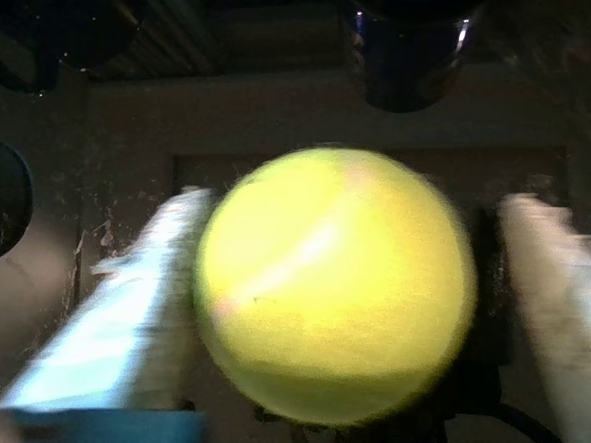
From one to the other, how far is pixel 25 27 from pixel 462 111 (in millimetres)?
181

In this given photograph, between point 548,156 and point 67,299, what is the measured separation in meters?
0.190

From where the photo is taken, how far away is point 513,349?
0.139m

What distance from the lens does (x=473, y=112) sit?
0.152 meters

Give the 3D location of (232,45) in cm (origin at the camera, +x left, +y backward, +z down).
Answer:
(2.5, -17.1, -6.9)

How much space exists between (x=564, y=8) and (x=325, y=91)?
91 millimetres

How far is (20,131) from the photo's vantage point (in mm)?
182

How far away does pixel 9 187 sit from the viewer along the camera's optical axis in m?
0.187

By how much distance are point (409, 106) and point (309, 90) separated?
38mm

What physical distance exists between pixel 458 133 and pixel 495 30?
0.041 metres

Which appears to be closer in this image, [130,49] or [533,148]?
[533,148]

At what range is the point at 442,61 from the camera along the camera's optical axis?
152 millimetres

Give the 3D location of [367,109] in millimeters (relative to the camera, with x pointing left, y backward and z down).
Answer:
(-27, -159, -42)

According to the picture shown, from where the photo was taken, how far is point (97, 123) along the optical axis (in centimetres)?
17.7

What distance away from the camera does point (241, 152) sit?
16.5 centimetres

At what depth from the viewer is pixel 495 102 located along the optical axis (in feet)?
0.497

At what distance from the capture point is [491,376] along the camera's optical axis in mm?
139

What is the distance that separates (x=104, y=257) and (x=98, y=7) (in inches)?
4.06

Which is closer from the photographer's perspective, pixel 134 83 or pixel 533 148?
pixel 533 148

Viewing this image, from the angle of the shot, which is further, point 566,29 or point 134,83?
point 134,83

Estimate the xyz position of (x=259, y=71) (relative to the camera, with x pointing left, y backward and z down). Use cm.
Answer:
(1.4, -16.8, -5.8)
